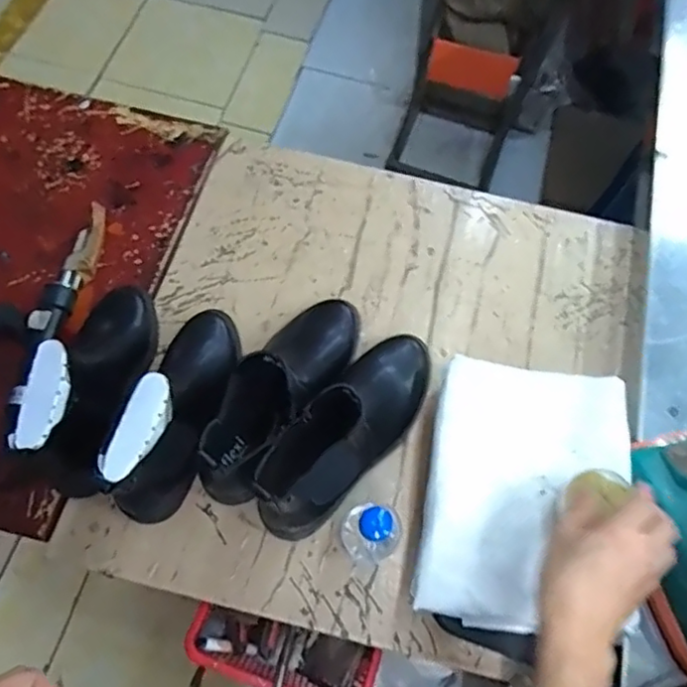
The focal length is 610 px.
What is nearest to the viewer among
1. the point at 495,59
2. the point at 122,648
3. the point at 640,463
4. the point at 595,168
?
the point at 640,463

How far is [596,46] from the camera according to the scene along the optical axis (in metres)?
2.158

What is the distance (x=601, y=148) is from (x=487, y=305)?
1501 mm

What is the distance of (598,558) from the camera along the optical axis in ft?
1.392

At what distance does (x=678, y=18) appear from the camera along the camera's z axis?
3.355 feet

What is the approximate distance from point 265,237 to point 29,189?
13.49 inches

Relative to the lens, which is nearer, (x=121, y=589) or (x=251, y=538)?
(x=251, y=538)

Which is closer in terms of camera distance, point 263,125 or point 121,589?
point 121,589

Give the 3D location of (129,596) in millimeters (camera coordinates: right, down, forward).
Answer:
(-451, 533, 1291)

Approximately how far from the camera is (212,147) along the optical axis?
34.98 inches

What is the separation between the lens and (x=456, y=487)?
60.5 centimetres

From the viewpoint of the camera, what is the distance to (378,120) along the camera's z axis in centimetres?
198.4

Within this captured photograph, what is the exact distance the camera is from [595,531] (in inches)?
17.36

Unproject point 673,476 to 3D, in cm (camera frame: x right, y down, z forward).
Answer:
(32.5, 13.0, 60.2)

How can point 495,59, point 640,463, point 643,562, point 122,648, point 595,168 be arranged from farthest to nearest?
point 595,168 > point 495,59 > point 122,648 > point 640,463 > point 643,562

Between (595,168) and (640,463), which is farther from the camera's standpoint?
(595,168)

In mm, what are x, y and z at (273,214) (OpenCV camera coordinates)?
(-96, -177, 842)

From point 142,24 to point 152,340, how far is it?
70.60 inches

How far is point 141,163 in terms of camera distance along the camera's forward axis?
2.845ft

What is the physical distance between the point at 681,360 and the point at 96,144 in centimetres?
84.1

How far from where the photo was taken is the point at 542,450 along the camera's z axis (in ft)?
2.060

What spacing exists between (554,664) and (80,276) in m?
0.663

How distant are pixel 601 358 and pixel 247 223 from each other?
496 millimetres
